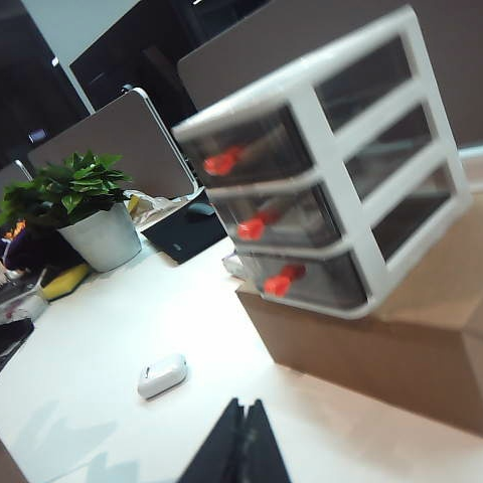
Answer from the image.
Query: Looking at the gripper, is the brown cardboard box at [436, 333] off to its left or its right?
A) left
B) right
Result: B
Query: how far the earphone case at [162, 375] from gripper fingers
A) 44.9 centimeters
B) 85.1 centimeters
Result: A
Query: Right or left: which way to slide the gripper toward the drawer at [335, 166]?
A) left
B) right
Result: B
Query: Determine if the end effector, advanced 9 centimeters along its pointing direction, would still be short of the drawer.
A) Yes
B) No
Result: A
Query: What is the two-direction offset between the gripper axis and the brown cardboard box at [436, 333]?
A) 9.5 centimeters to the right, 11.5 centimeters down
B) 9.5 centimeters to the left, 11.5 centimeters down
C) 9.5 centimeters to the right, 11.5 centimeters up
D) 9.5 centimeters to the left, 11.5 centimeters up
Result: A
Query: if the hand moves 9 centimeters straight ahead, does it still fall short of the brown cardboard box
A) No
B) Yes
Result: B
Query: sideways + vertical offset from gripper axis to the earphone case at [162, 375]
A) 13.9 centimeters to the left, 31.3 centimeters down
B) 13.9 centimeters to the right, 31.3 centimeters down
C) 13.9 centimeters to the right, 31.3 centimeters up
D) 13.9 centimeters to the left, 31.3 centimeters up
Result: A
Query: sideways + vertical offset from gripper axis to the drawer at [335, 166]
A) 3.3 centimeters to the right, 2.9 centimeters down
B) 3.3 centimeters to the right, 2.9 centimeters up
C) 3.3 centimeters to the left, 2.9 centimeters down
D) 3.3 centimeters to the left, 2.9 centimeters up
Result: A
